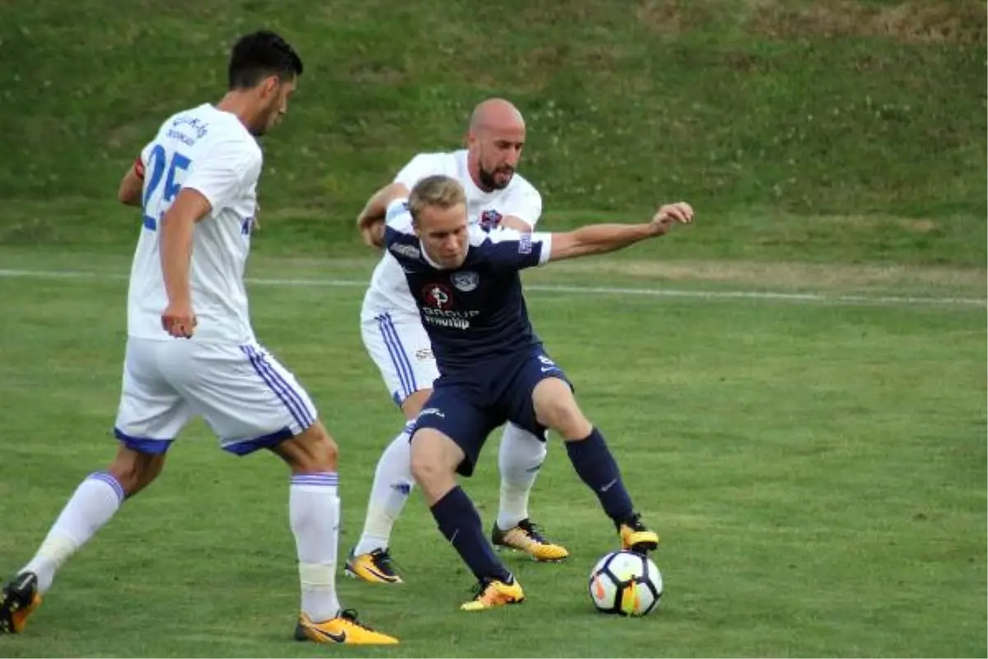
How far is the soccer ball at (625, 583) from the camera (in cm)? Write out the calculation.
Opposite edges: (588, 583), (663, 583)
Actual span: about 29.1 cm
Span in pixels = 663 - 588 = 75 px
Focal length: about 4290 px
Depth = focal length * actual span / span in pixels = 4290 * 29.1 / 75 = 1664.5 cm
